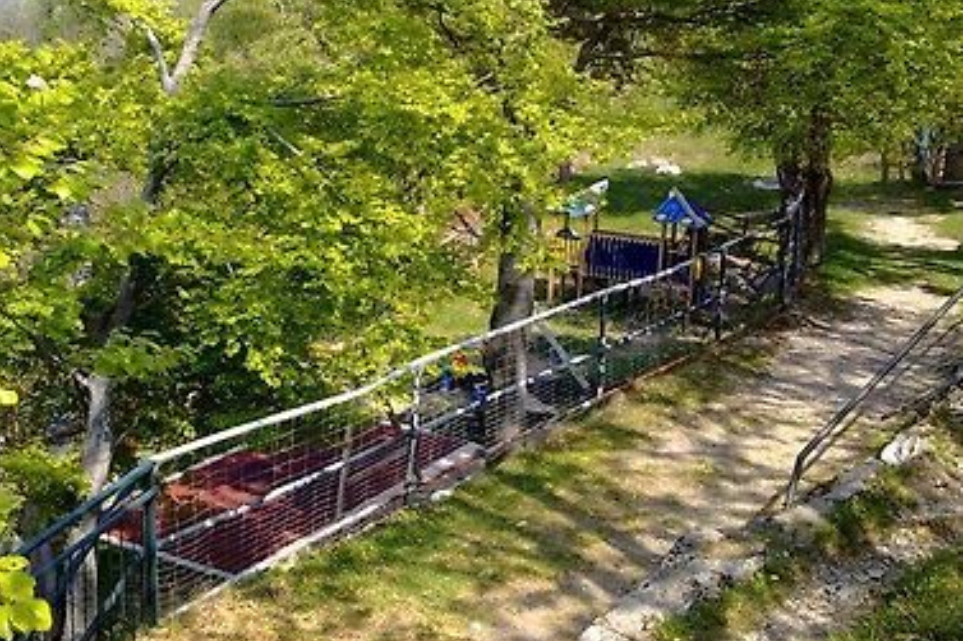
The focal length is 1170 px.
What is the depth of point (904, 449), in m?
8.898
